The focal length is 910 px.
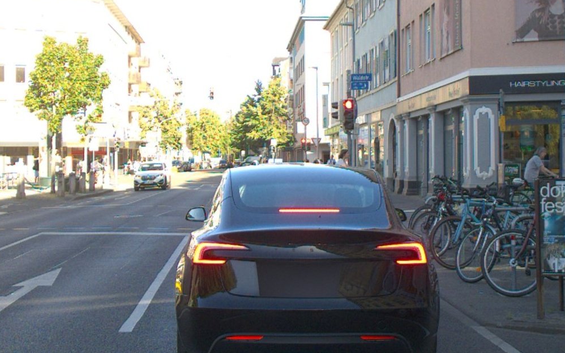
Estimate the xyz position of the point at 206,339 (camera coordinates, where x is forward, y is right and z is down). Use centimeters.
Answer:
(580, -48, 98)

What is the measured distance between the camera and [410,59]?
125ft

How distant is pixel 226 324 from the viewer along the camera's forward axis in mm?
5810

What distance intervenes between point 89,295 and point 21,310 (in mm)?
1223

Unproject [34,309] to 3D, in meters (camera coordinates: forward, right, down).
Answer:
(9.27, -2.51, 1.29)

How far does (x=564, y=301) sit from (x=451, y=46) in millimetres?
21513

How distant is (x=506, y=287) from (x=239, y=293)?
5.10 meters

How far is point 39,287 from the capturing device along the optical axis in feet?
35.9

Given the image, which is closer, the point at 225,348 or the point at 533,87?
the point at 225,348

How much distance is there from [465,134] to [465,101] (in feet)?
3.47

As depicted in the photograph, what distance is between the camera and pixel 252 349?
576 cm

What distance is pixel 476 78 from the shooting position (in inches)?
1077

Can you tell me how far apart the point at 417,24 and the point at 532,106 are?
372 inches

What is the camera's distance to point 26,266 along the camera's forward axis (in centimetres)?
1338

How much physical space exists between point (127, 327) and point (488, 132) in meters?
20.4

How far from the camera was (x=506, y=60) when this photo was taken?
27.1 meters

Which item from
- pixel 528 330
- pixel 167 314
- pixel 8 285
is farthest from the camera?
pixel 8 285

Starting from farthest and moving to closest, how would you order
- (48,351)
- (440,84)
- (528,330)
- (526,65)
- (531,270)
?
1. (440,84)
2. (526,65)
3. (531,270)
4. (528,330)
5. (48,351)

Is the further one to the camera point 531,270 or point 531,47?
point 531,47

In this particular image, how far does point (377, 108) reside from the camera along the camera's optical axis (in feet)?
151

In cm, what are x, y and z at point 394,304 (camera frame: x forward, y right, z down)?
(573, 70, 76)

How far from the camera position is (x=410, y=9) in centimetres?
3700

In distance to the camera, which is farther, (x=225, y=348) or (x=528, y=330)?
(x=528, y=330)
